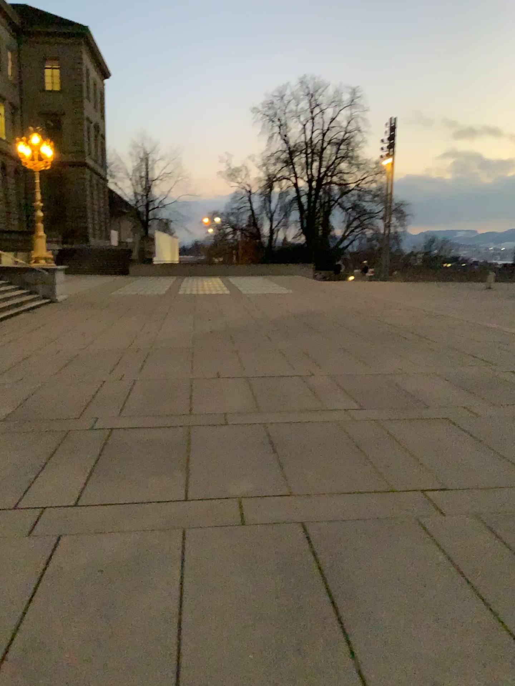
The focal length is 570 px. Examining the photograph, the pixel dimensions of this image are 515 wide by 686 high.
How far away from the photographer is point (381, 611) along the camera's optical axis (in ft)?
8.88

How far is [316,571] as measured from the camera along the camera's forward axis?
3.06 m

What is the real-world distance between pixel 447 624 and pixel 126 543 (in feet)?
5.88

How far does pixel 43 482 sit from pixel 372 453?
2.64 meters

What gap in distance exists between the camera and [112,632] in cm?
255

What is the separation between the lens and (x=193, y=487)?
415 cm

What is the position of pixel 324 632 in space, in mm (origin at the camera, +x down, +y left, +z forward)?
(1326, -304, 2545)

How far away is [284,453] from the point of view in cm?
486

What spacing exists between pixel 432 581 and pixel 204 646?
4.07 feet

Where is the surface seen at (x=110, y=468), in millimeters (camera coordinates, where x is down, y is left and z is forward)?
(1047, 1147, 4469)

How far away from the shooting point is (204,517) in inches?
145

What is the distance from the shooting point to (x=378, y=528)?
138 inches

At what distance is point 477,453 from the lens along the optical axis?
4.79 metres

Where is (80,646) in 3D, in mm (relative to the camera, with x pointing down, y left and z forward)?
(1339, 758, 2459)

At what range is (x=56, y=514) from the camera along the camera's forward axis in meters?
3.70
